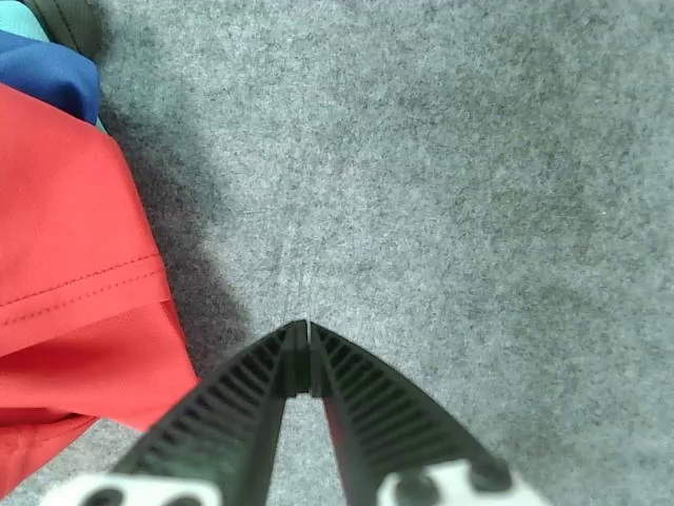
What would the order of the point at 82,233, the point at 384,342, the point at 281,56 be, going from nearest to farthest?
1. the point at 82,233
2. the point at 281,56
3. the point at 384,342

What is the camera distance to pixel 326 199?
0.22 m

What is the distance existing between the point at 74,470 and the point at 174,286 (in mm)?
120

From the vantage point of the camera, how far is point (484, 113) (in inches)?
8.46

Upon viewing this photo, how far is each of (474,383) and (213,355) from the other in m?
0.13

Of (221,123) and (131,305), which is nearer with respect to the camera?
(131,305)

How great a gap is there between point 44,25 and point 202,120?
0.225 feet

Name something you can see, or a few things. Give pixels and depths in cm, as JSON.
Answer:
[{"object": "blue shirt", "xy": [42, 65], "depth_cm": 16.5}, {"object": "red shirt", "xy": [74, 265], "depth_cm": 16.5}]

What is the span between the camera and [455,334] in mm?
239

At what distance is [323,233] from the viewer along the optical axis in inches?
8.90

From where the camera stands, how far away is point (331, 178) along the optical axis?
220 mm

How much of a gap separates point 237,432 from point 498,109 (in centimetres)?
18.6

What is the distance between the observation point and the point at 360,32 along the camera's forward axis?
0.21m

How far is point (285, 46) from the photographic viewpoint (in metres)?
0.21

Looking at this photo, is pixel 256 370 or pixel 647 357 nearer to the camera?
pixel 256 370

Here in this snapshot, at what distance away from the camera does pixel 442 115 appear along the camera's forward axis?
0.705ft

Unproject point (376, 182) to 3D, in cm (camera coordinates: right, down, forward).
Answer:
(1.9, -3.3, 22.1)

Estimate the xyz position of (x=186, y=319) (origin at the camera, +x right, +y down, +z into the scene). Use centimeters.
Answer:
(-7.3, 3.3, 23.6)
